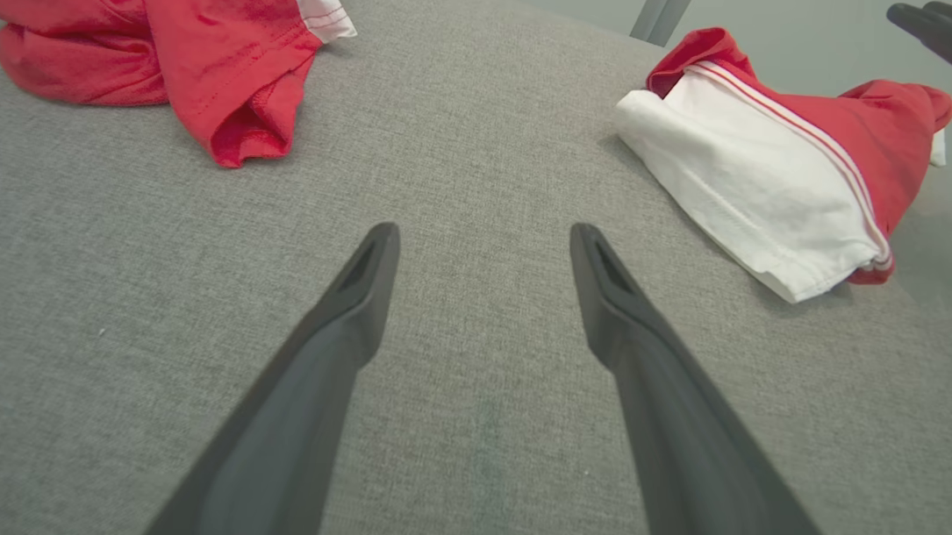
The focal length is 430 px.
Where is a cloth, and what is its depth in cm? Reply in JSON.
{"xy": [792, 171], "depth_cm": 20.0}
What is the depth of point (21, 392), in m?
0.123
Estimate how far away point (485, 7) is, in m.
0.365
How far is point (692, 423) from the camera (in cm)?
6.0
